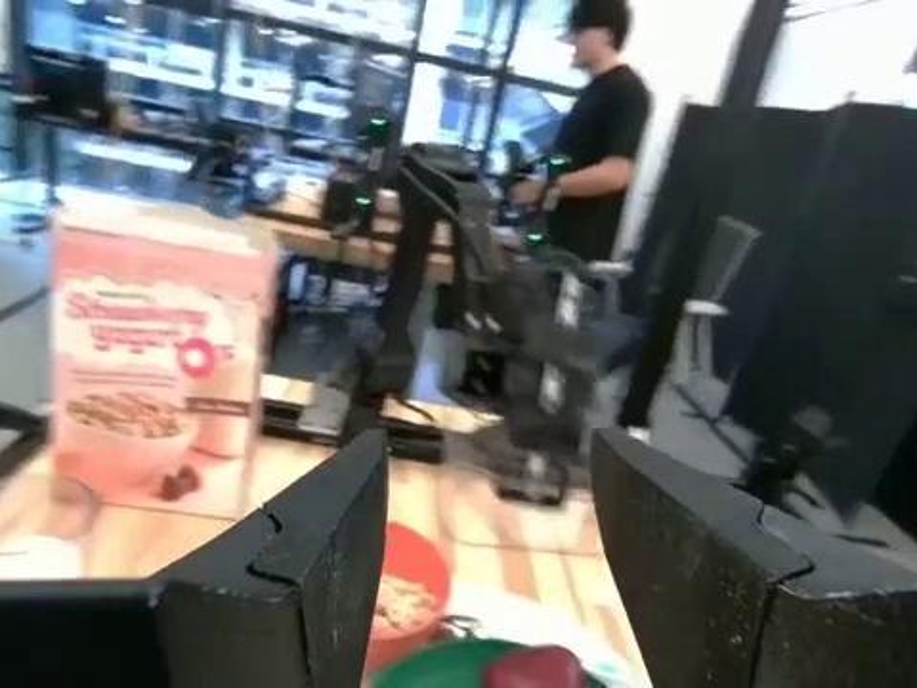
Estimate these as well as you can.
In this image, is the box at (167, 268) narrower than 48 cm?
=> yes
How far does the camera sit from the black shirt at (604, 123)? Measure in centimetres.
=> 230.2 cm
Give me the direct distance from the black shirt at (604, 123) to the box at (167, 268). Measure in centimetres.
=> 208.9 cm
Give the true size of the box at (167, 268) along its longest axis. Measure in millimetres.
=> 319 mm
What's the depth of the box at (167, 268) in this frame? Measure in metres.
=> 0.574 m
